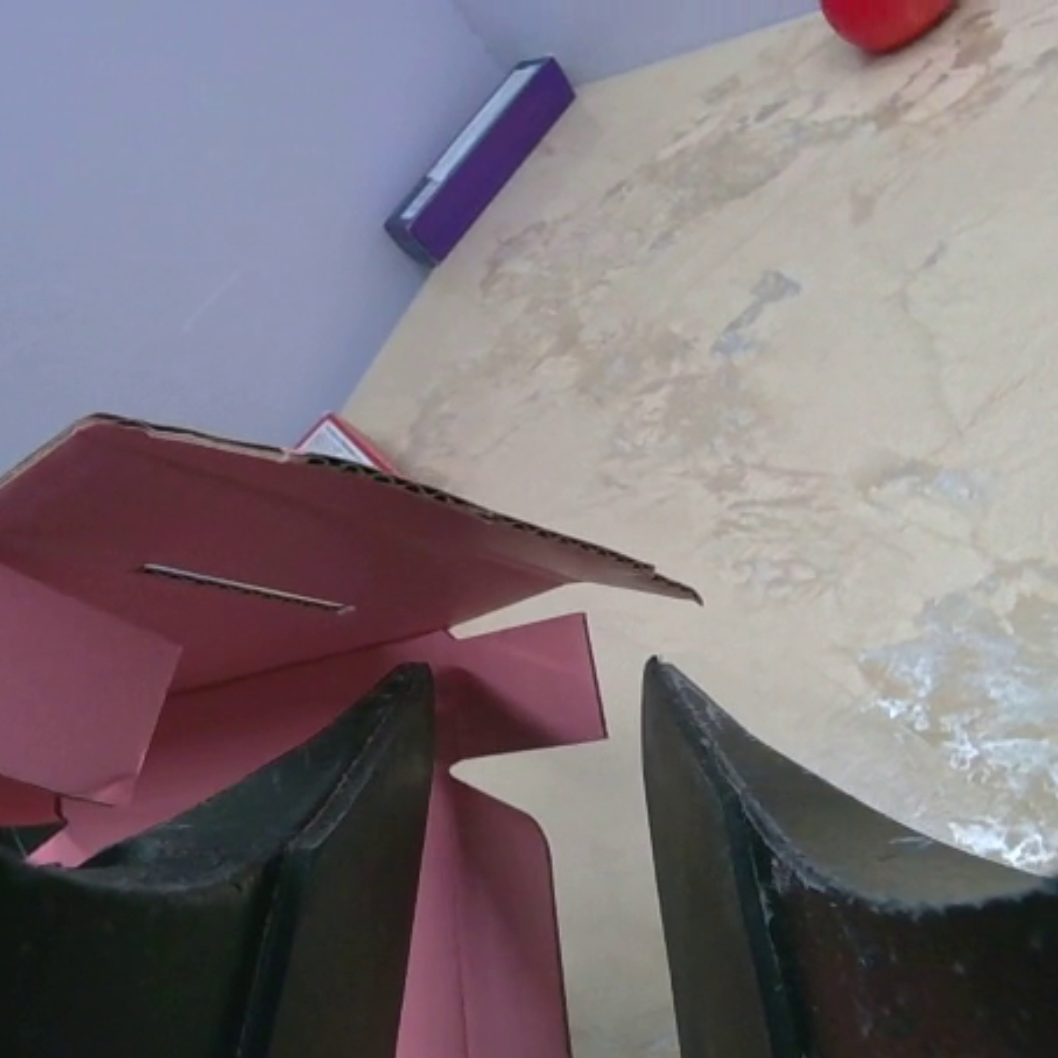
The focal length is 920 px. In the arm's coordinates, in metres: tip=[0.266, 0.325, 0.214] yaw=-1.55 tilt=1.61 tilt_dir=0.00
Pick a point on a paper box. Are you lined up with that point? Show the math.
Paper box: pixel (161, 604)
Spot straight below the gripper: (531, 683)
Error right in the picture: about -0.014 m
Error up in the picture: about -0.014 m (measured in the arm's xy plane; from this camera angle, the point appears above the landing spot)
Picture right, in the arm's axes = (cos(yaw), sin(yaw)) = (cos(-1.55), sin(-1.55)) = (0.021, -1.000)
Picture up, in the arm's axes = (-sin(yaw), cos(yaw)) = (1.000, 0.021)
Move = error right * picture right + error up * picture up = -0.014 * (0.021, -1.000) + (-0.014) * (1.000, 0.021) = (-0.014, 0.014) m
Goal = tip + move = (0.266, 0.325) + (-0.014, 0.014) = (0.252, 0.339) m
Distance to move = sqrt((-0.014)^2 + 0.014^2) = 0.01980 m
Lined up (within 0.02 m)? 0.01980 < 0.02, so yes
